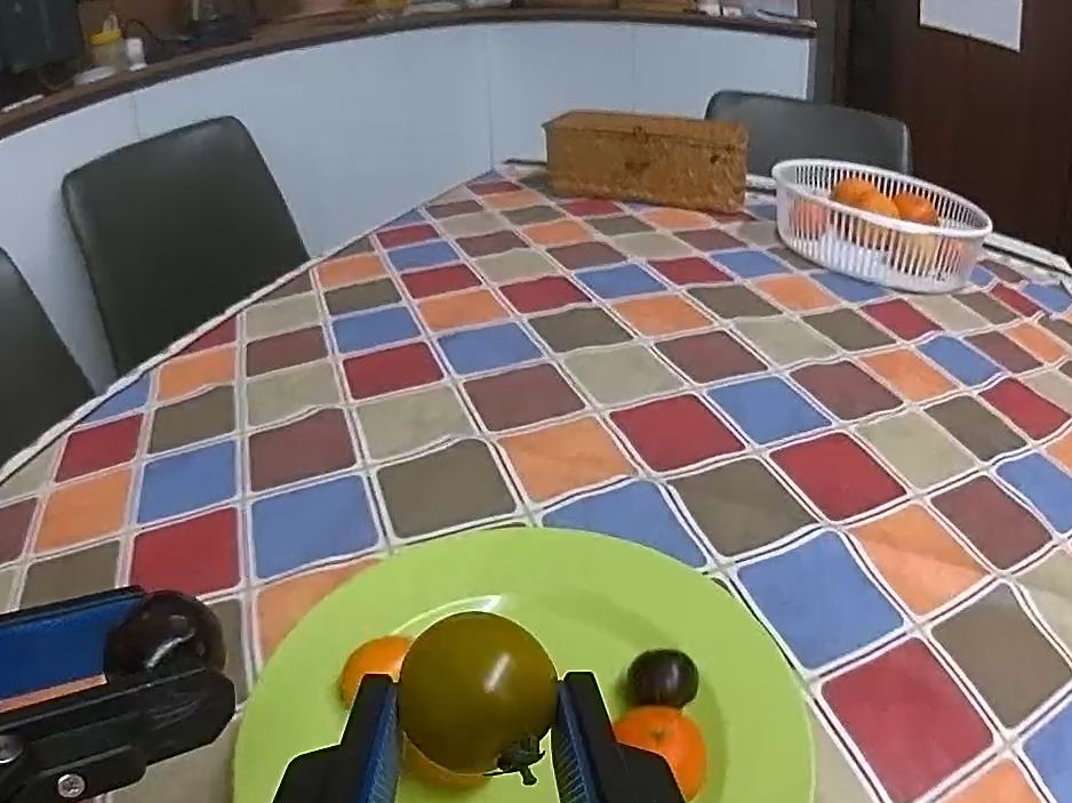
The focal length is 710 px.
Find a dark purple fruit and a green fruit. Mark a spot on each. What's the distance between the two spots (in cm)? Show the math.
Dark purple fruit: pixel (660, 677), depth: about 25.8 cm
Green fruit: pixel (476, 688), depth: about 11.1 cm
Gap in the image plane: about 7.9 cm
Depth gap = 25.8 - 11.1 = 14.7 cm
Distance = sqrt(gap in the image plane^2 + depth gap^2) = sqrt(7.9^2 + 14.7^2) = 16.7 cm
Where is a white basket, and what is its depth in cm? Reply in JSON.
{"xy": [881, 250], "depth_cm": 60.0}
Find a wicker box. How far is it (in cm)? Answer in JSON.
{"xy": [628, 157], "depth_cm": 77.9}
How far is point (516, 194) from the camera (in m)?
0.858
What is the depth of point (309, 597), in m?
0.338
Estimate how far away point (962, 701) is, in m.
0.254
